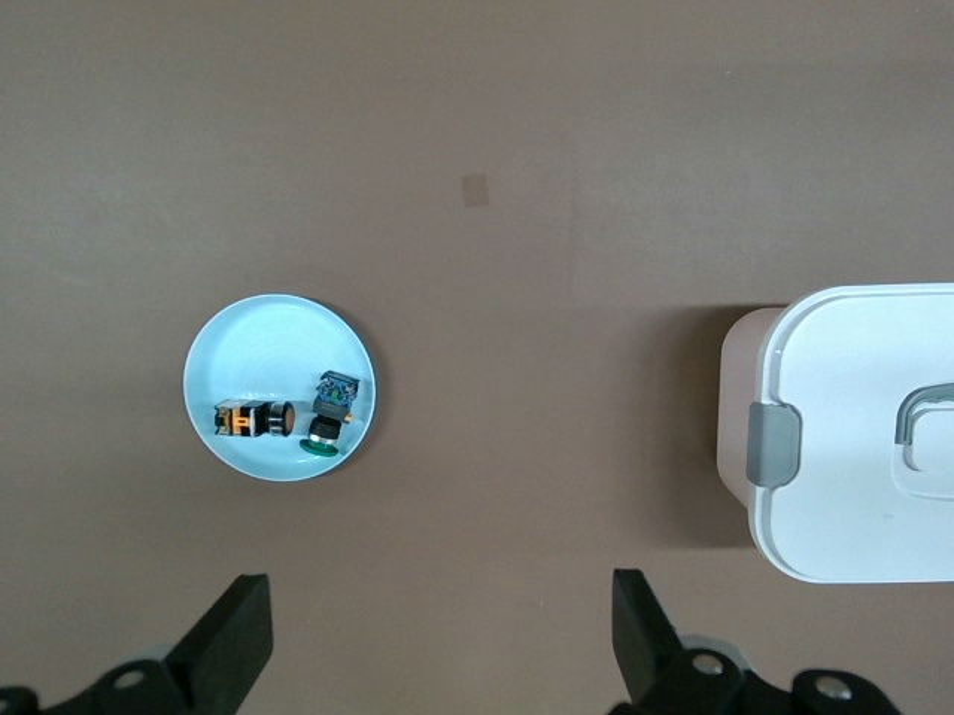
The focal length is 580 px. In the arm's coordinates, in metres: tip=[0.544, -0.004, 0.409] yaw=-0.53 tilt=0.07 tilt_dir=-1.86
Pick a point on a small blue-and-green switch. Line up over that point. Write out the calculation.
Small blue-and-green switch: pixel (328, 410)
Where the gripper would land: (464, 362)
Error right in the picture ~ -0.129 m
Error up in the picture ~ -0.039 m
Picture right, in the arm's axes = (cos(yaw), sin(yaw)) = (cos(-0.53), sin(-0.53)) = (0.863, -0.506)
Picture up, in the arm's axes = (-sin(yaw), cos(yaw)) = (0.506, 0.863)
Move = error right * picture right + error up * picture up = -0.129 * (0.863, -0.506) + (-0.039) * (0.506, 0.863) = (-0.131, 0.032) m
Target = tip + move = (0.544, -0.004) + (-0.131, 0.032) = (0.413, 0.028) m
Distance to move = sqrt((-0.131)**2 + 0.032**2) = 0.135 m
Lined up before the move (within 0.02 m)? 0.135 >= 0.02, so no
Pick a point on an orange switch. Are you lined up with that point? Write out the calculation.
Orange switch: pixel (249, 420)
Where the gripper would land: (464, 362)
Error right in the picture ~ -0.202 m
Error up in the picture ~ -0.045 m
Picture right, in the arm's axes = (cos(yaw), sin(yaw)) = (cos(-0.53), sin(-0.53)) = (0.863, -0.506)
Picture up, in the arm's axes = (-sin(yaw), cos(yaw)) = (0.506, 0.863)
Move = error right * picture right + error up * picture up = -0.202 * (0.863, -0.506) + (-0.045) * (0.506, 0.863) = (-0.197, 0.063) m
Target = tip + move = (0.544, -0.004) + (-0.197, 0.063) = (0.347, 0.059) m
Distance to move = sqrt((-0.197)**2 + 0.063**2) = 0.207 m
Lined up (within 0.02 m)? 0.207 >= 0.02, so no
